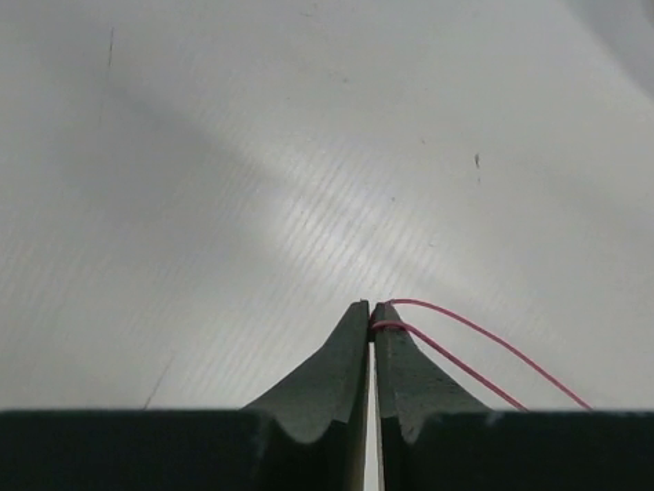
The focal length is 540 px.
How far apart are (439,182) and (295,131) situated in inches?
3.17

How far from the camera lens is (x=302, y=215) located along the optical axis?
0.897ft

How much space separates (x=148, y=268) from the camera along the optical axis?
0.264 metres

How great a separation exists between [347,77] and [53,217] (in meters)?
0.150

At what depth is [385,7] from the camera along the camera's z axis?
0.260m

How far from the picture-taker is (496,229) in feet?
0.976

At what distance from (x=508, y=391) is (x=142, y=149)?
0.248 metres

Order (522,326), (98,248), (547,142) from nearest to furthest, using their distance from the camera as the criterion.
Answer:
1. (98,248)
2. (547,142)
3. (522,326)

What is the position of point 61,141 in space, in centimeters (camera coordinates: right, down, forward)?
(-11.8, -4.6, 24.5)

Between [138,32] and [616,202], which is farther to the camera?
[616,202]

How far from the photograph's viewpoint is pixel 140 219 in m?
0.258

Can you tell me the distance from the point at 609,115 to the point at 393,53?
5.27 inches

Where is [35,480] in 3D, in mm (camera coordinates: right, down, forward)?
(-16, 13, 30)

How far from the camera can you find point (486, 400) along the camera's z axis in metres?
0.322

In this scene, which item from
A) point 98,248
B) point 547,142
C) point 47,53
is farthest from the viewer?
point 547,142

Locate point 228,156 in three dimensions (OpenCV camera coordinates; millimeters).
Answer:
(-48, -42, 260)

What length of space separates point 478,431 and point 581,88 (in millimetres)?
307

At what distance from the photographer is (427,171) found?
0.282m

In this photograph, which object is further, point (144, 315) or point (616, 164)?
point (616, 164)

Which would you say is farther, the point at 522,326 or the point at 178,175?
the point at 522,326

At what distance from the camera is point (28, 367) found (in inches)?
10.37

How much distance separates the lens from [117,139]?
0.249 m

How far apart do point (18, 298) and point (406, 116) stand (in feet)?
0.667
